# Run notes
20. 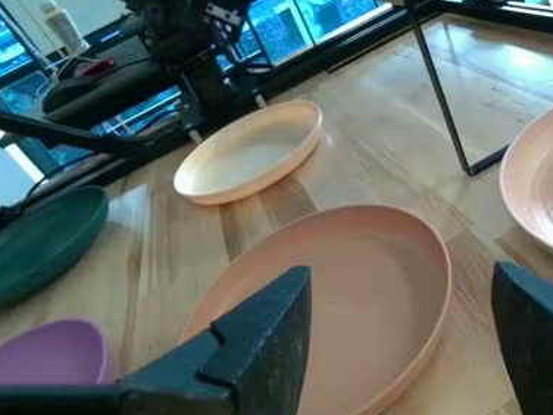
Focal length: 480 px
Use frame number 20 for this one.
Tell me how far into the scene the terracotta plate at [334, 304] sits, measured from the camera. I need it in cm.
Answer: 31.7cm
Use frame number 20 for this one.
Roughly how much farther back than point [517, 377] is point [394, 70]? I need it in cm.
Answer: 51.5cm
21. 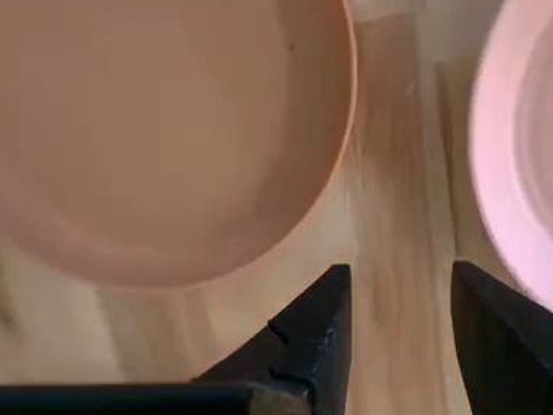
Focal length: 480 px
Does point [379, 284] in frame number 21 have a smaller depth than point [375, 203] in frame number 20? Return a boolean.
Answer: true
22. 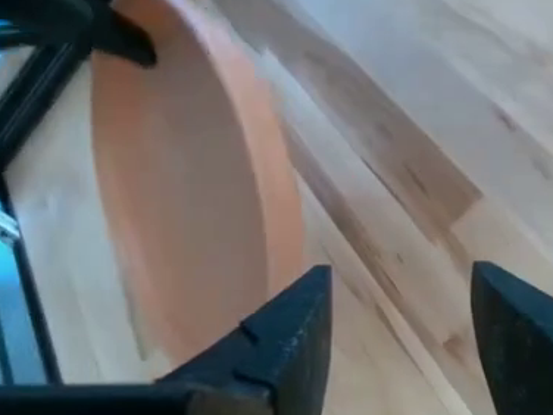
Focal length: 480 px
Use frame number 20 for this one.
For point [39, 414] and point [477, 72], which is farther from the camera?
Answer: point [477, 72]
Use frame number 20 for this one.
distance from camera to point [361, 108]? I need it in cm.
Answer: 55.2cm
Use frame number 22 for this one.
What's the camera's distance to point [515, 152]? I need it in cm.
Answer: 26.3cm
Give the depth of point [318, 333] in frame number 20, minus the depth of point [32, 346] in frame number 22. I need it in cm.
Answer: -23.9cm
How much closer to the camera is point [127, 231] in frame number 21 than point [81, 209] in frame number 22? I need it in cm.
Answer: 30.3cm
